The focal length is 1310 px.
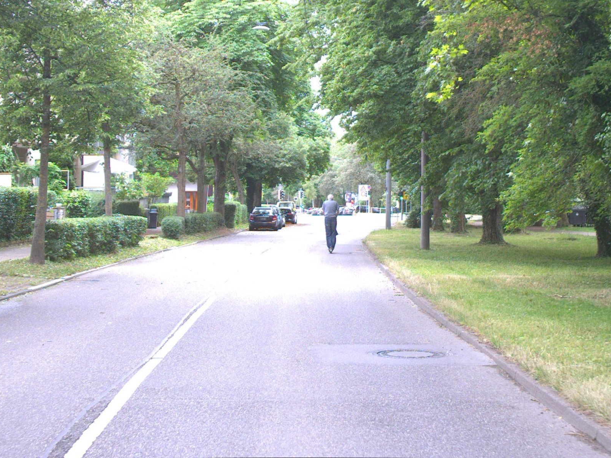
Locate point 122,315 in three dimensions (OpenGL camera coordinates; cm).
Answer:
(-256, -120, -1829)

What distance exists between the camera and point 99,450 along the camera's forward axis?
26.8ft

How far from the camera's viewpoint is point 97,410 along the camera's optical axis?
31.9ft

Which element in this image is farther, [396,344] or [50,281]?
[50,281]

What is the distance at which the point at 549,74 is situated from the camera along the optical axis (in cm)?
2076

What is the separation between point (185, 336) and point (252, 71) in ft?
175

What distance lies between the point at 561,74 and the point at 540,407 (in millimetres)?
12095

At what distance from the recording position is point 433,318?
59.6 feet

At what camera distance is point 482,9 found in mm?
24737

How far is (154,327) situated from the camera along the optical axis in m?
16.4

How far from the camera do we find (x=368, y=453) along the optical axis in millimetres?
8104

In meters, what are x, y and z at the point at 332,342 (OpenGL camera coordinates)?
(0.30, -1.26, -14.63)

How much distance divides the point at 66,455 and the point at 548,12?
59.8 ft

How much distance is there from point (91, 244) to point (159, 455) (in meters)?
23.4

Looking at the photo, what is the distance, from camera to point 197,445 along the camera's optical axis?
331 inches

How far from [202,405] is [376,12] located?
91.0ft

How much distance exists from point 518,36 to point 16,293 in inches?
366

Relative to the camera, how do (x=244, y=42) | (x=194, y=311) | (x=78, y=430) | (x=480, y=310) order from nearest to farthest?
(x=78, y=430)
(x=480, y=310)
(x=194, y=311)
(x=244, y=42)

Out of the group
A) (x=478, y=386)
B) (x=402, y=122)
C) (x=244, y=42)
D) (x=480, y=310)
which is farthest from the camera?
(x=244, y=42)

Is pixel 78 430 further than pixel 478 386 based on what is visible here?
No

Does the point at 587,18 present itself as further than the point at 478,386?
Yes

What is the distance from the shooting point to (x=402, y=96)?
39442 mm

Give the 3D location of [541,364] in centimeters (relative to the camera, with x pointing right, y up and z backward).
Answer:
(211, -120, -1172)
